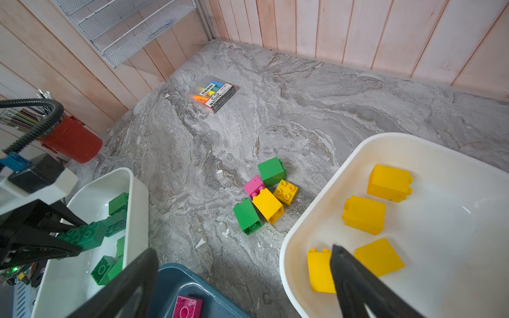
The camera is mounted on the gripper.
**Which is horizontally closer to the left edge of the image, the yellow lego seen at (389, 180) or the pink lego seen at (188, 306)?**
the pink lego

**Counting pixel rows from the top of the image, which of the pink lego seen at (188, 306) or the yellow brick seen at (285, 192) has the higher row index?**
the pink lego

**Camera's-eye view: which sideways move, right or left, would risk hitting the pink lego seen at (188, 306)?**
left

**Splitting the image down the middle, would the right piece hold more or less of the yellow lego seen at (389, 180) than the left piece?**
more

